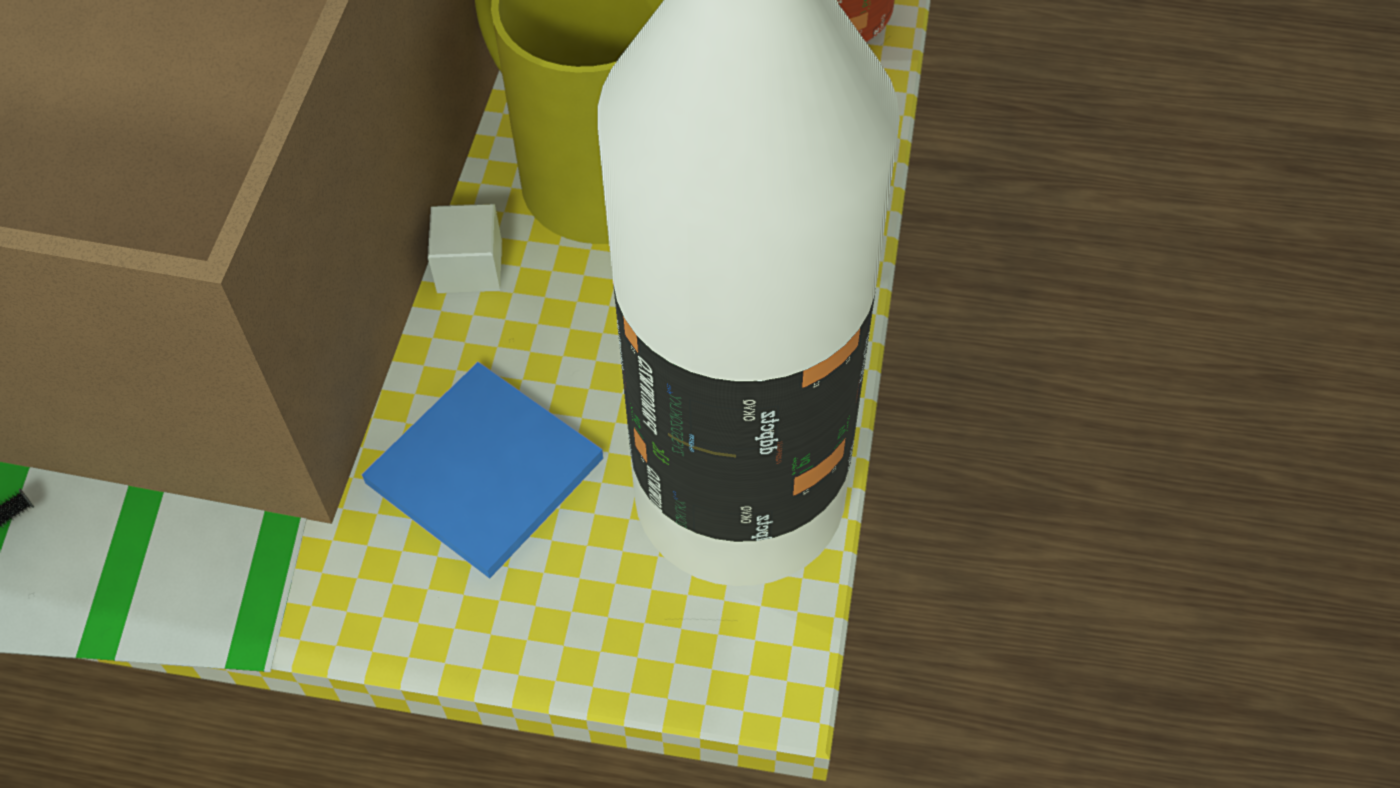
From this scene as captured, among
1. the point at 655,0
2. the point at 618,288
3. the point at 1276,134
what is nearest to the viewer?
the point at 618,288

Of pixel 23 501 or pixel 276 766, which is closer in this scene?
pixel 23 501

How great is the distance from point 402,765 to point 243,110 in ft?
2.300

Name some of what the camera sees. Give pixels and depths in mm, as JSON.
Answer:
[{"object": "tile", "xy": [483, 468], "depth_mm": 654}]

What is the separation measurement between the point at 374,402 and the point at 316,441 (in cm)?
6.4

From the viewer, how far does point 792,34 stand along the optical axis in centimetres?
41.0

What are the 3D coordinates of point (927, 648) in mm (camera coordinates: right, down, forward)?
(196, 219, 1355)

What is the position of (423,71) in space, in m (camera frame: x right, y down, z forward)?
(-0.117, -0.137, 0.668)

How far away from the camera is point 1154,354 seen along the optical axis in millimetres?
1511

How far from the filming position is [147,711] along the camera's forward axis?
133.4 cm

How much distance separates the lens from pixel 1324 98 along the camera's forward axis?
5.509 ft

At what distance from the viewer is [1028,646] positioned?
53.36 inches

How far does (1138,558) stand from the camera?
139.8 centimetres

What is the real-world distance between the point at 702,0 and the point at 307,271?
0.753ft

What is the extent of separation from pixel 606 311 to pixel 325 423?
143mm

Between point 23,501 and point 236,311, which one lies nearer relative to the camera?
point 236,311

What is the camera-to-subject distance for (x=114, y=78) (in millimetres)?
778

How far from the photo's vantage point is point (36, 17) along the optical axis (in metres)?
0.801
